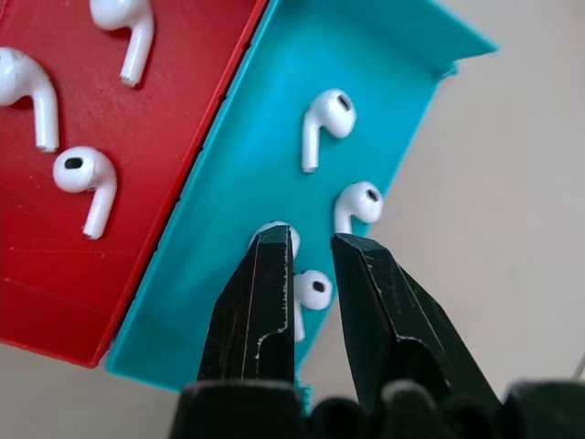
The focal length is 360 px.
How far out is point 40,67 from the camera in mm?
117

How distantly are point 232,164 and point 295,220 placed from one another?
3.4 cm

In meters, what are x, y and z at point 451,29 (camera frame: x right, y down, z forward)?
(0.060, -0.070, 0.133)

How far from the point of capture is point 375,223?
0.152 m

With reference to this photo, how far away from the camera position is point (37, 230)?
12.5 cm

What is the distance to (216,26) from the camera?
12.8cm

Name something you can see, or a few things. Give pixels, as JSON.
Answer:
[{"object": "earbuds", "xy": [309, 290]}]

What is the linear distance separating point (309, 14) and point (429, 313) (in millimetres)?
123

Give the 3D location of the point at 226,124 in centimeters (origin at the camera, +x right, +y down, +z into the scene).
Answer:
(-2.3, -3.5, 13.5)

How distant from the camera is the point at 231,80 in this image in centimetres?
12.3

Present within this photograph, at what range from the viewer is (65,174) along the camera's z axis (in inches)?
4.53

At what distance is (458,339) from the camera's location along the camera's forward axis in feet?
0.204

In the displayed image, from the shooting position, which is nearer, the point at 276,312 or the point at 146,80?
the point at 276,312

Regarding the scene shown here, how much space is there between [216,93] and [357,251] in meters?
0.077

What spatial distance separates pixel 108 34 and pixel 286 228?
3.65 inches

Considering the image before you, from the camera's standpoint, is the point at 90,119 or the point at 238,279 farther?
the point at 90,119

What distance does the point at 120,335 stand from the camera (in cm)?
10.5
